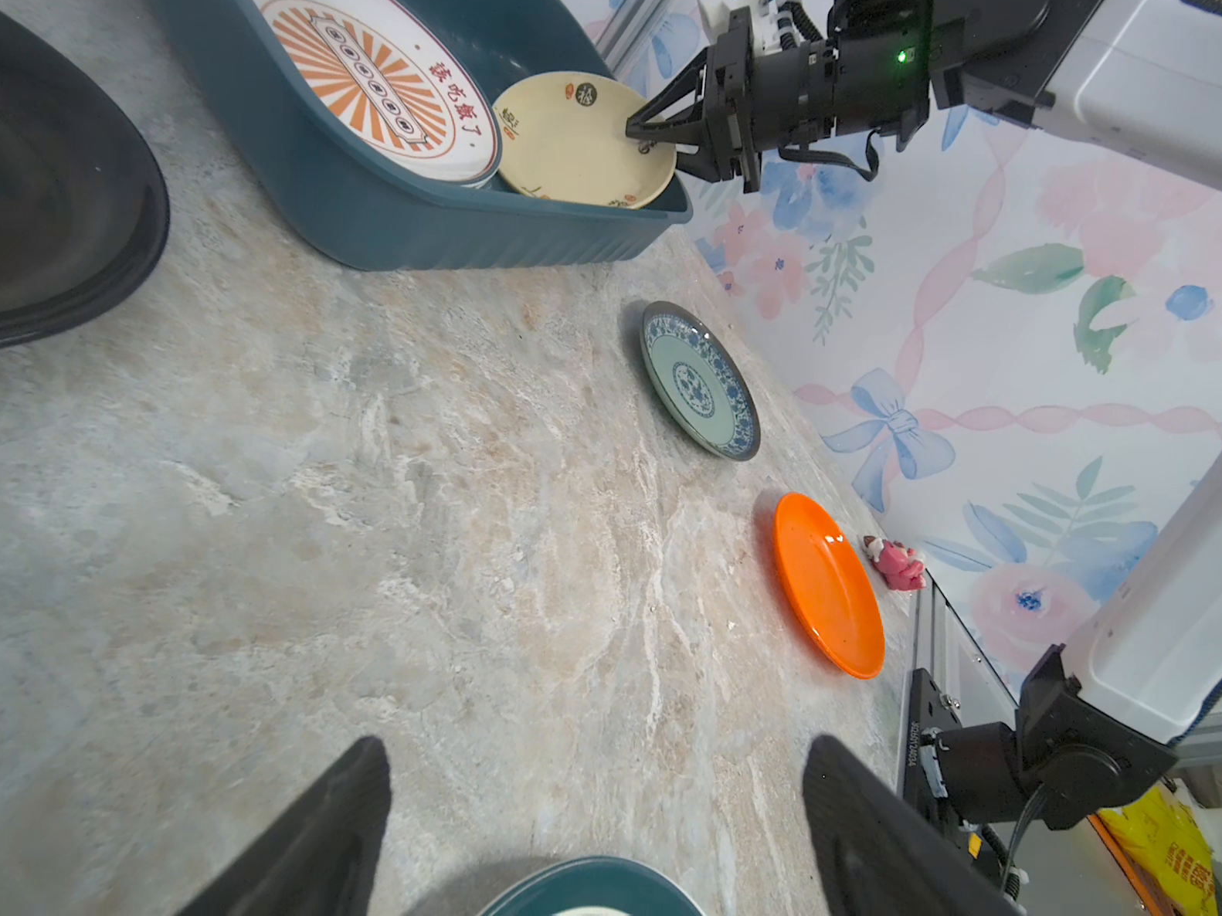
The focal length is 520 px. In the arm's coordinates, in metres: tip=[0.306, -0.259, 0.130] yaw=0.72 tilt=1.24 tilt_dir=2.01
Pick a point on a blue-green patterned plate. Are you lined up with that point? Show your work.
Blue-green patterned plate: at (596, 885)
Going straight down, the gripper lands at: (373, 820)
Error right in the picture ≈ 0.081 m
Error up in the picture ≈ -0.015 m
Picture right, in the arm's axes = (cos(yaw), sin(yaw)) = (cos(0.72), sin(0.72)) = (0.752, 0.659)
Picture up, in the arm's axes = (-sin(yaw), cos(yaw)) = (-0.659, 0.752)
Move = error right × picture right + error up × picture up = 0.081 × (0.752, 0.659) + (-0.015) × (-0.659, 0.752) = (0.071, 0.042) m
Target = tip + move = (0.306, -0.259) + (0.071, 0.042) = (0.377, -0.217) m
Distance to move = √(0.071² + 0.042²) = 0.082 m
Lined up (within 0.02 m)? 0.082 ≥ 0.02, so no
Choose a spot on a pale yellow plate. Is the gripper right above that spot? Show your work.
Pale yellow plate: at (571, 157)
Going straight down, the gripper lands at: (373, 820)
Error right in the picture ≈ 0.030 m
Error up in the picture ≈ 0.418 m
Picture right, in the arm's axes = (cos(yaw), sin(yaw)) = (cos(0.72), sin(0.72)) = (0.752, 0.659)
Picture up, in the arm's axes = (-sin(yaw), cos(yaw)) = (-0.659, 0.752)
Move = error right × picture right + error up × picture up = 0.030 × (0.752, 0.659) + 0.418 × (-0.659, 0.752) = (-0.253, 0.334) m
Target = tip + move = (0.306, -0.259) + (-0.253, 0.334) = (0.053, 0.075) m
Distance to move = √((-0.253)² + 0.334²) = 0.419 m
Lined up (within 0.02 m)? 0.419 ≥ 0.02, so no
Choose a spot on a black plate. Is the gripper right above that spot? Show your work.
Black plate: at (20, 190)
Going straight down, the gripper lands at: (373, 820)
Error right in the picture ≈ -0.170 m
Error up in the picture ≈ 0.162 m
Picture right, in the arm's axes = (cos(yaw), sin(yaw)) = (cos(0.72), sin(0.72)) = (0.752, 0.659)
Picture up, in the arm's axes = (-sin(yaw), cos(yaw)) = (-0.659, 0.752)
Move = error right × picture right + error up × picture up = -0.170 × (0.752, 0.659) + 0.162 × (-0.659, 0.752) = (-0.235, 0.010) m
Target = tip + move = (0.306, -0.259) + (-0.235, 0.010) = (0.071, -0.249) m
Distance to move = √((-0.235)² + 0.010²) = 0.235 m
Lined up (within 0.02 m)? 0.235 ≥ 0.02, so no
